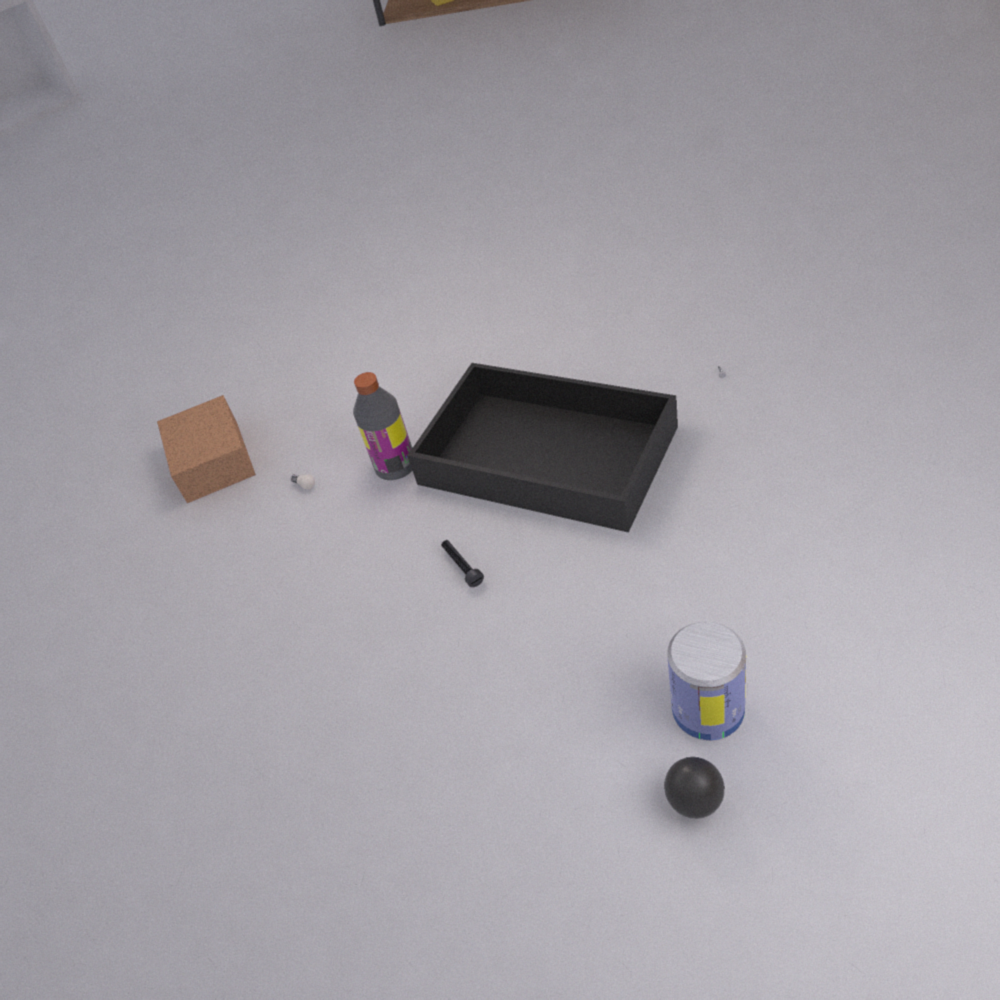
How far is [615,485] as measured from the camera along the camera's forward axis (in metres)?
1.224

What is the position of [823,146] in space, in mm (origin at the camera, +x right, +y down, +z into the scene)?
(581, -634, 1708)

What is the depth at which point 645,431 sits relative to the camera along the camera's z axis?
1.283 meters

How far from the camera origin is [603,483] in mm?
1230

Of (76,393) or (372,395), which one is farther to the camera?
(76,393)

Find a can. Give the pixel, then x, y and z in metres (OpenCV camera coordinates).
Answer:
[707,680], at (0.193, 0.168, 0.887)

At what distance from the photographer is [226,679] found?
1124 millimetres

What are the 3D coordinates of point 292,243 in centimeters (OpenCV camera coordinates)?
(-39.3, -48.6, 180.1)

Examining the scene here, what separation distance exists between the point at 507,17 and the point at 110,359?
1.408 m

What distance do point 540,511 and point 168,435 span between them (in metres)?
0.562

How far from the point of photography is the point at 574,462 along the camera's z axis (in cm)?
126.6

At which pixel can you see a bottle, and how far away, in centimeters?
(381, 428), 123.9 centimeters

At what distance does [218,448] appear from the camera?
4.367ft

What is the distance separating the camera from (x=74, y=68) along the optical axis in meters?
2.694

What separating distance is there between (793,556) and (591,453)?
30.4 centimetres

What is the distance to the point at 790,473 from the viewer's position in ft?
3.906

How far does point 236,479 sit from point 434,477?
0.994 feet

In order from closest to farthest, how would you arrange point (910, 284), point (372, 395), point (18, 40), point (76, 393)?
1. point (372, 395)
2. point (910, 284)
3. point (76, 393)
4. point (18, 40)

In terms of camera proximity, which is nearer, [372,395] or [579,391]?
[372,395]
